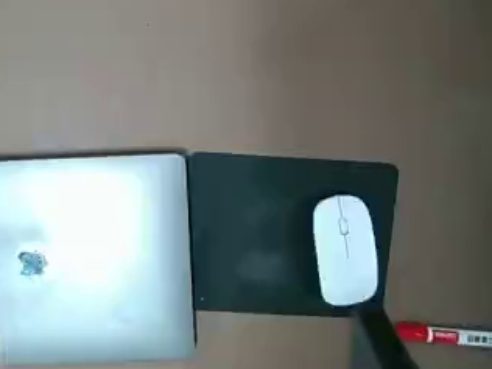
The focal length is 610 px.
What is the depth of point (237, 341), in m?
0.618
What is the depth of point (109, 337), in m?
0.604
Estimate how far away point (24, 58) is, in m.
0.572
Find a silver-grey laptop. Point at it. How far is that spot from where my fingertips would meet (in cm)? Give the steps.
Where the fingertips would meet: pixel (177, 313), depth ≈ 15.6 cm
Silver-grey laptop: pixel (73, 245), depth ≈ 58.9 cm
Forward = object depth − fingertip depth = 58.9 − 15.6 = 43.3 cm
Right of the fingertips ≈ -12.4 cm
Down from the fingertips ≈ 7.4 cm
Distance = √(forward² + right² + down²) = √(43.3² + (-12.4)² + 7.4²) = 45.6 cm
